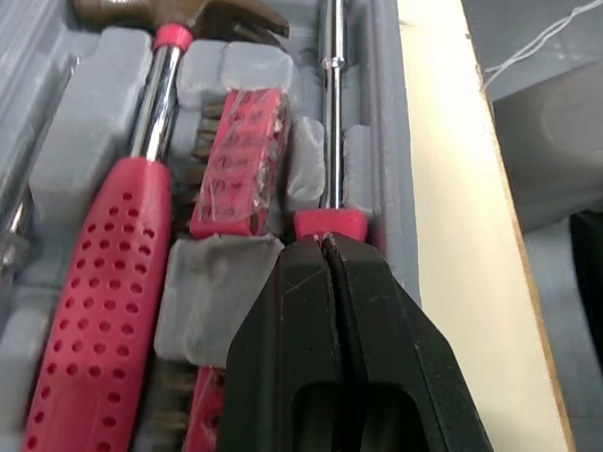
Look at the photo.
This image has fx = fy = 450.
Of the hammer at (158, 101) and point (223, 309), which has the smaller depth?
point (223, 309)

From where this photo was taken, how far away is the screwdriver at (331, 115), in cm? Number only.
13.3

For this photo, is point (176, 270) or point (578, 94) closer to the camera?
point (176, 270)

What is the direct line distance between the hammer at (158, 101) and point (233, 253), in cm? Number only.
5.5

